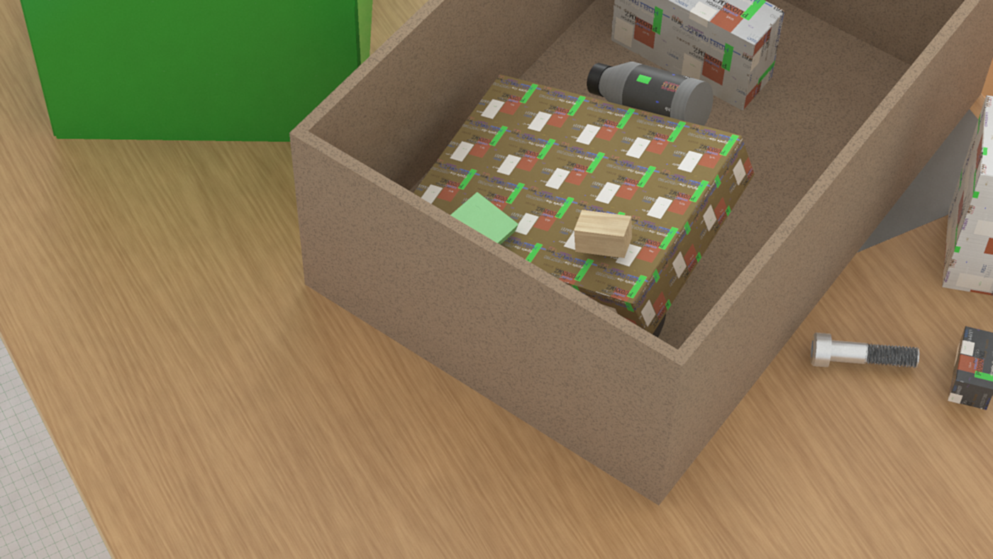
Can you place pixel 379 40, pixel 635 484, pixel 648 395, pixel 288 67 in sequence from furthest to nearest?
pixel 379 40
pixel 288 67
pixel 635 484
pixel 648 395

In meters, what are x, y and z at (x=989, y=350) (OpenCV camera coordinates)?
(0.447, 0.065, 1.806)

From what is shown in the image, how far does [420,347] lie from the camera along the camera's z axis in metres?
1.821

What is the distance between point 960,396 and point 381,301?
20.92 inches

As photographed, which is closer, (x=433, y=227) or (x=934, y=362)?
(x=433, y=227)

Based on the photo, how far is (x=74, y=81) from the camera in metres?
1.911

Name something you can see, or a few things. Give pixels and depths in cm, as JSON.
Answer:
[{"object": "bolt", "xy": [860, 352], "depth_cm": 181.7}, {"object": "block", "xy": [603, 233], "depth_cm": 169.5}]

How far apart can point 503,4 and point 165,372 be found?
474 millimetres

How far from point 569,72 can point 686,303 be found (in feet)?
1.009

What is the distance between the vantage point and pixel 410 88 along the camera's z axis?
183.1 centimetres

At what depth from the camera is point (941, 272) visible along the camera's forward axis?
1.902 meters

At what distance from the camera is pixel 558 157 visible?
1814mm

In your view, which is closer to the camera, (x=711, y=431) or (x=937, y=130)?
(x=711, y=431)

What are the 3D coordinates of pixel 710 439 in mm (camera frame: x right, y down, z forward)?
(192, 143, 1786)

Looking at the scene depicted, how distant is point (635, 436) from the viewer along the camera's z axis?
1.689 metres

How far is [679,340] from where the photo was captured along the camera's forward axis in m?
1.846

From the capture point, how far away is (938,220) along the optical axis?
6.362ft

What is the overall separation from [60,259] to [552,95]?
0.492m
